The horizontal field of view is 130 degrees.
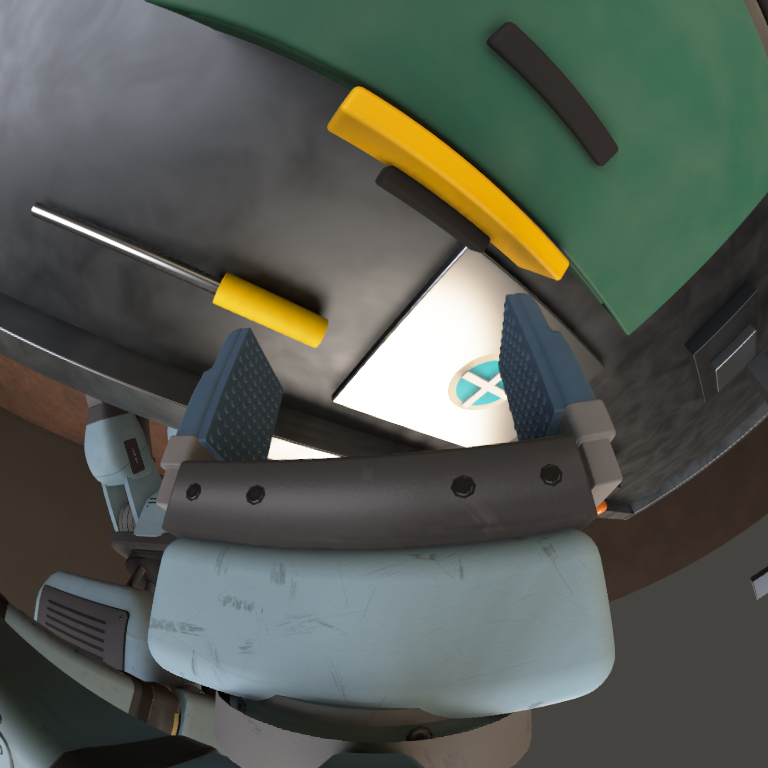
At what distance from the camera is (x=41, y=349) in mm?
155

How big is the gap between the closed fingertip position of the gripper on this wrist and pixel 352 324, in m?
0.098

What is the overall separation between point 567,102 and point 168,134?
0.179m

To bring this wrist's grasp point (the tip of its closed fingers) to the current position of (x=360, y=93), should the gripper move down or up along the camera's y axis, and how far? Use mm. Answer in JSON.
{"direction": "up", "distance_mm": 63}

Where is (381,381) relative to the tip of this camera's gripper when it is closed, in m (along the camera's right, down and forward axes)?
(0.000, 0.013, 0.125)

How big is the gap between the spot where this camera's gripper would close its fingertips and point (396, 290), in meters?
0.089

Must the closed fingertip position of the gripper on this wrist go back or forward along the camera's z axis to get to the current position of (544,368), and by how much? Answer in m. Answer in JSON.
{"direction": "back", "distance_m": 0.045}

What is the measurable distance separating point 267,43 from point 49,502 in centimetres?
254.4

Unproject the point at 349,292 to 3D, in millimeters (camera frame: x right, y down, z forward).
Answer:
(-21, -57, 205)

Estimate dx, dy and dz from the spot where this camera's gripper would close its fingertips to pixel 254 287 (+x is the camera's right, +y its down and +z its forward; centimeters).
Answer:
(-7.4, -4.2, 5.2)

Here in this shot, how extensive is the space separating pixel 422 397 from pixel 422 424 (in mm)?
38

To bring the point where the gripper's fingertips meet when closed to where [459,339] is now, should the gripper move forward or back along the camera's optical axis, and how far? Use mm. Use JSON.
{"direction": "forward", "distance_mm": 102}

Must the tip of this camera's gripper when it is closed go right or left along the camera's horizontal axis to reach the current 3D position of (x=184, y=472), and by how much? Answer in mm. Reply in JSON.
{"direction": "left", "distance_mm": 48}

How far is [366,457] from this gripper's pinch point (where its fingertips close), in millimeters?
68

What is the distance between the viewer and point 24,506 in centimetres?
113.4

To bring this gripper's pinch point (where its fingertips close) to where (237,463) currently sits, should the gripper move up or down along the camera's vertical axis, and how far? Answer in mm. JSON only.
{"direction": "down", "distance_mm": 33}

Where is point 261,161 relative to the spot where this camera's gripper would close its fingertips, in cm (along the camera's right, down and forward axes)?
(-6.1, -9.8, 0.8)

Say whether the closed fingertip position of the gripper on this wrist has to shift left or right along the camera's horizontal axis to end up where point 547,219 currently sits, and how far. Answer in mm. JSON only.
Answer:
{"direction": "right", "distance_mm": 63}

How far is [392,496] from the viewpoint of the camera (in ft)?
0.204

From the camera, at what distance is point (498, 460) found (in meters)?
0.063
